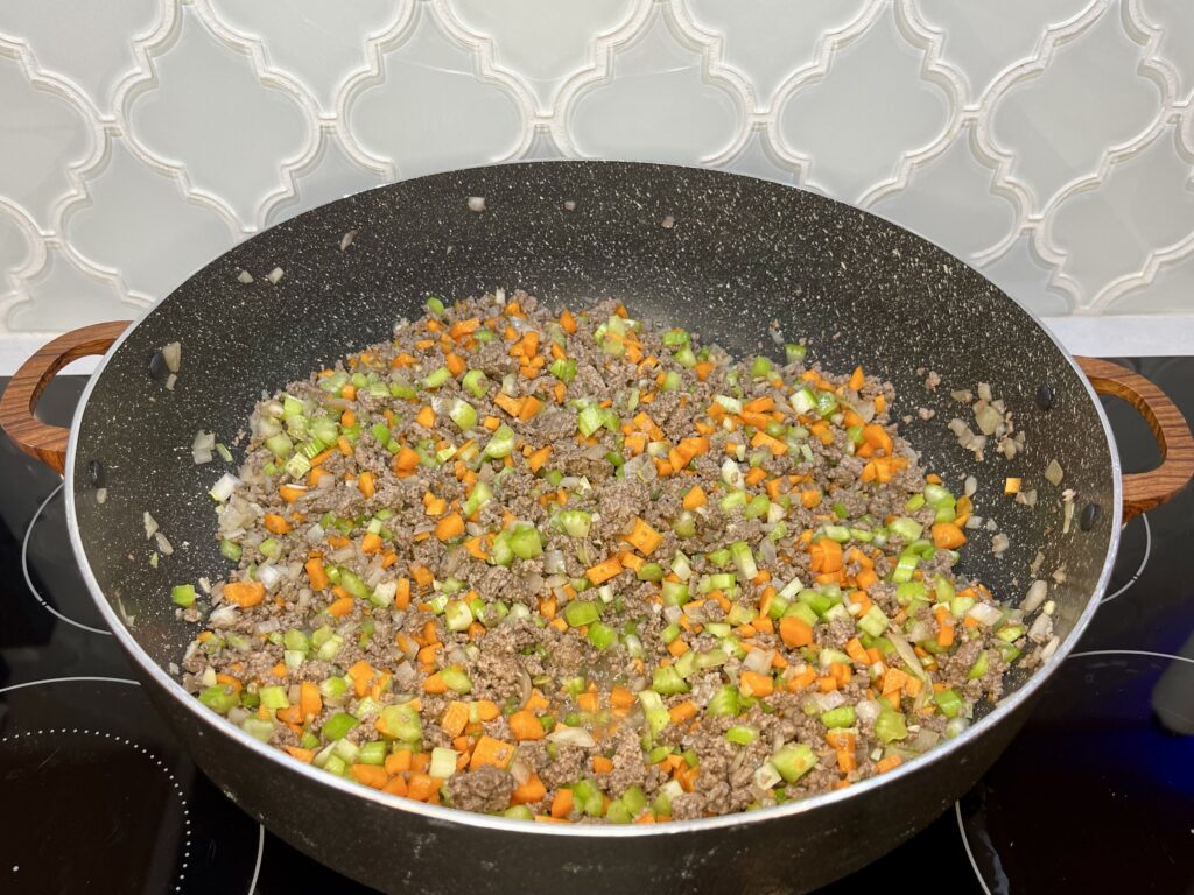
Give me the range from the camera to the pan rim at [594, 833]. (Unit: centimeters) A rough figure will do. Just the number. 45
